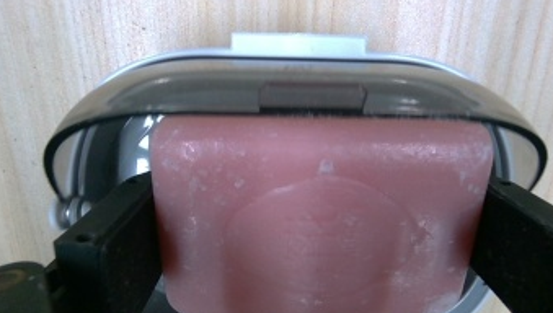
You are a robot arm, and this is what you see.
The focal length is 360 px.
Question: How far into the scene is the oval metal soap dish located at (87, 142), counting from the camera? Roughly is fine.
Answer: 9 cm

Question: how far away is the pink rectangular soap bar located at (317, 216) from the camera in this shot
Roughly is fine.
Answer: 7 cm

Question: What distance separates the point at (119, 4) from the camera? Roughly is fine.
Answer: 12 cm

